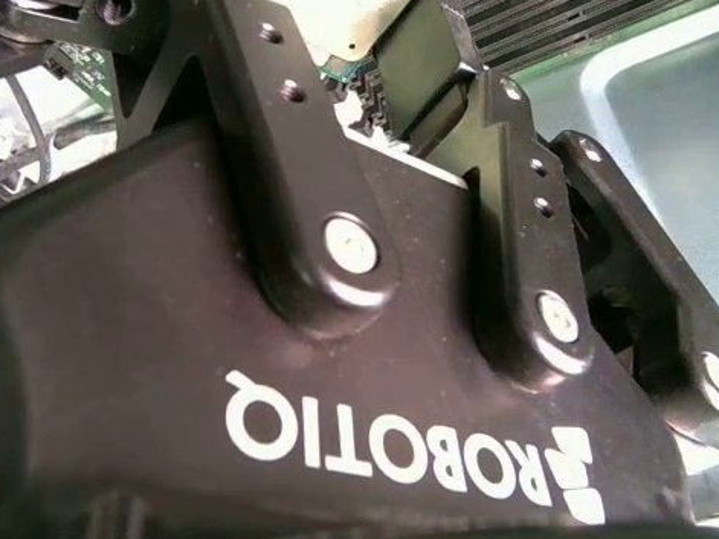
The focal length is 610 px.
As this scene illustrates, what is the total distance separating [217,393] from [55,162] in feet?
0.830

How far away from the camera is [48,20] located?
0.338 feet

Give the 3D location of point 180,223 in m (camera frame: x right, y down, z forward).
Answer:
(-0.021, -0.005, 0.070)

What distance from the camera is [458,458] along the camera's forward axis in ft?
0.240

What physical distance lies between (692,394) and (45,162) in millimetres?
260

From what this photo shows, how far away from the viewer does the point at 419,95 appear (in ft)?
0.483

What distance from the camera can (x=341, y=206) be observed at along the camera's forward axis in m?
0.075

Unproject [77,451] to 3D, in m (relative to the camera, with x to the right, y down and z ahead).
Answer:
(-0.024, 0.016, 0.051)

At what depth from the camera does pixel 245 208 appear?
2.97 inches

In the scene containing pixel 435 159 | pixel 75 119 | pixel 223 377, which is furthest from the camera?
pixel 75 119

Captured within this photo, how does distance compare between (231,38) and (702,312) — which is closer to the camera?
(231,38)

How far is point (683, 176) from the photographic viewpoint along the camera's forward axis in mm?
185

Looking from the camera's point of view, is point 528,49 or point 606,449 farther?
point 528,49

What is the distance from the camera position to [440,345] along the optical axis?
0.082m

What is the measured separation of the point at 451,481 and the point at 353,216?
0.033 meters

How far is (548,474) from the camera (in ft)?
0.262

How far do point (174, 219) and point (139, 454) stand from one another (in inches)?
1.10

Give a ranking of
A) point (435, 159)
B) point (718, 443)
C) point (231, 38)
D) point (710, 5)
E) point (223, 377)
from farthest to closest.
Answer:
point (710, 5), point (435, 159), point (718, 443), point (231, 38), point (223, 377)

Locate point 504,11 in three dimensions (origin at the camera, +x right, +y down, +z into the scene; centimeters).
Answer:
(4.8, -8.6, 19.9)

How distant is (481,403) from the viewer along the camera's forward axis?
0.080 meters

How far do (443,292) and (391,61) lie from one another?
9.2 centimetres

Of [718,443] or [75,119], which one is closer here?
[718,443]
